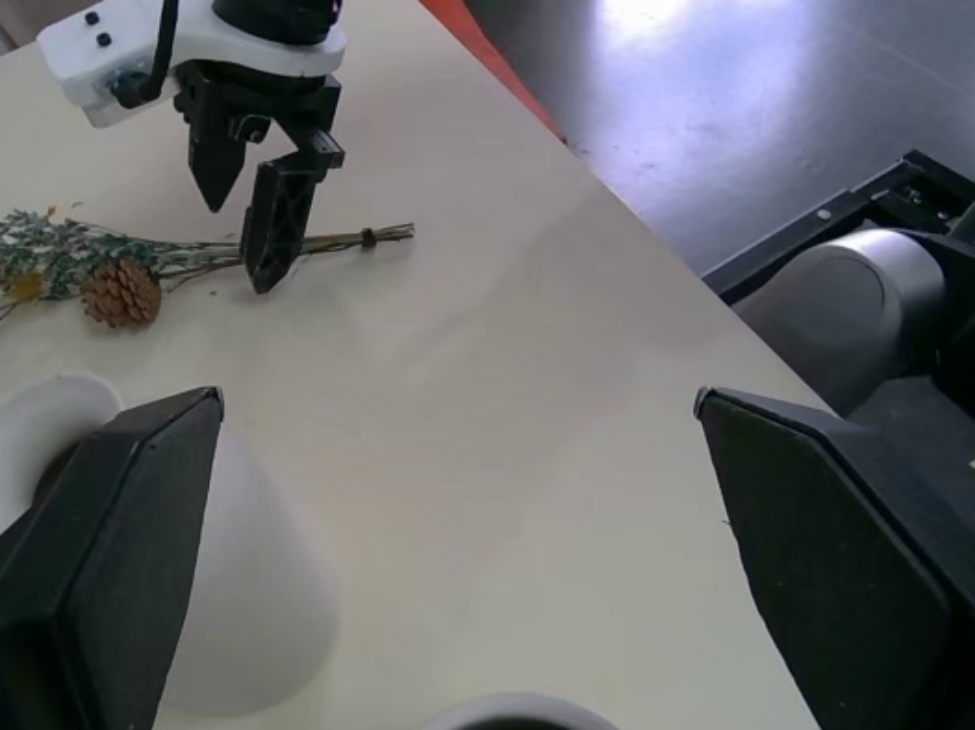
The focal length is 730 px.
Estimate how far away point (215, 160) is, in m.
0.334
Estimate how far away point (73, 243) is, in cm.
37.9
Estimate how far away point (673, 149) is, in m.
1.271
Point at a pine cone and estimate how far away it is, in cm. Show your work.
Position in the image: (121, 291)
Edge pixels: (82, 293), (160, 293)
Size in pixels = 160 - 82 = 78 px
Real size ≈ 3.8 cm
Depth = focal length × real size / size in pixels = 730 × 3.8 / 78 = 35.6 cm
